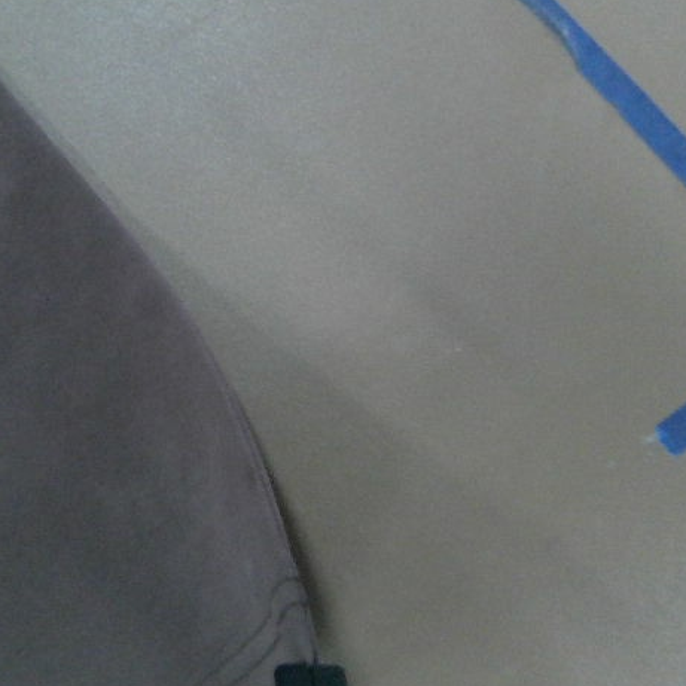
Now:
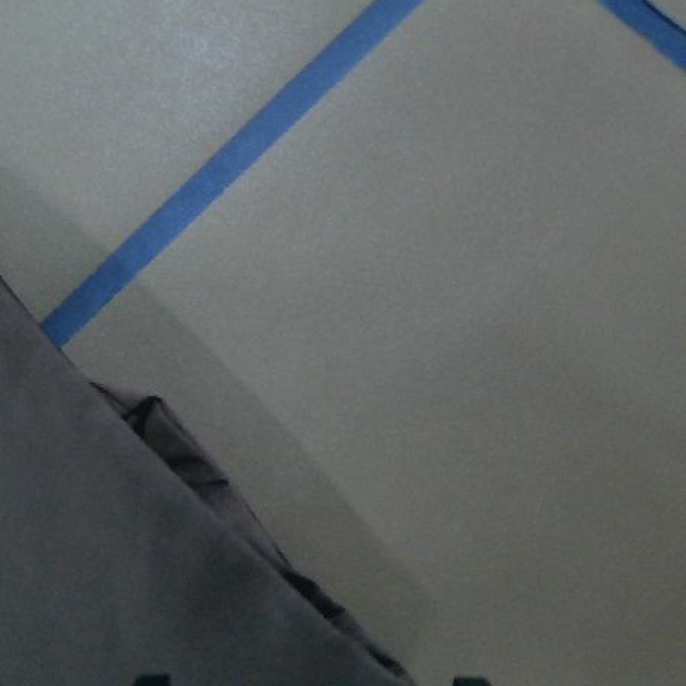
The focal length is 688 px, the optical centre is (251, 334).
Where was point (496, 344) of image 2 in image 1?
out of view
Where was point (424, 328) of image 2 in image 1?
out of view
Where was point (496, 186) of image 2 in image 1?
out of view
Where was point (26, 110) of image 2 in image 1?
out of view
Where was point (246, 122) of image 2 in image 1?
out of view
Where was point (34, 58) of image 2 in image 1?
out of view
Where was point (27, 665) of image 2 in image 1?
out of view
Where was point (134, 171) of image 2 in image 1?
out of view
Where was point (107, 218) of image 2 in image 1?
out of view
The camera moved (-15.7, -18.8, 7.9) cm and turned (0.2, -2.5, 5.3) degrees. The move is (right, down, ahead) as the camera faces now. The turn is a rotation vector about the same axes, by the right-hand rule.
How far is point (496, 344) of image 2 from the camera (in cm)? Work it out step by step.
In image 1: out of view, so can't triangulate
Estimated depth ≈ 18.0 cm
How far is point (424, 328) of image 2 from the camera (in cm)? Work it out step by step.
In image 1: out of view, so can't triangulate
Estimated depth ≈ 18.4 cm
